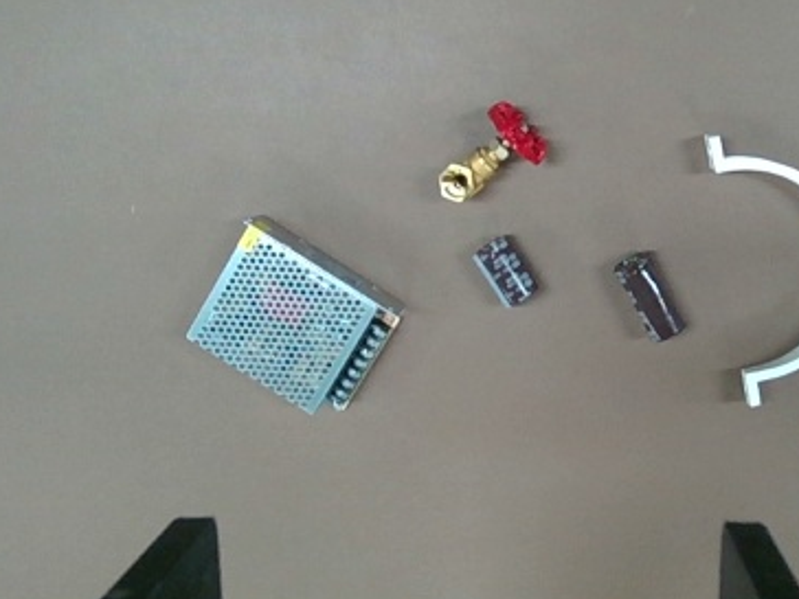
For the perforated metal power supply located at (288,314), the width is 0.125 m.
The perforated metal power supply located at (288,314) lies at roughly 0.611 m from the camera.
